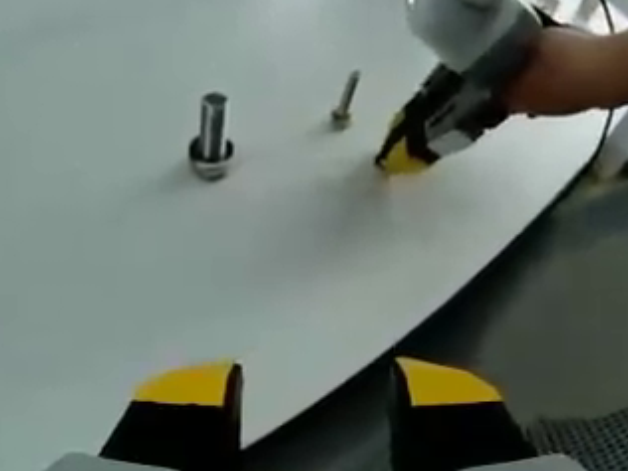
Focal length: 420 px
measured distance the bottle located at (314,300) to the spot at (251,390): not in this picture
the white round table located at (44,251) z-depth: 25.7 centimeters
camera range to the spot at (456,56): 23.9 centimeters
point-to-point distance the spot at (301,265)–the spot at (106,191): 15.9 centimeters
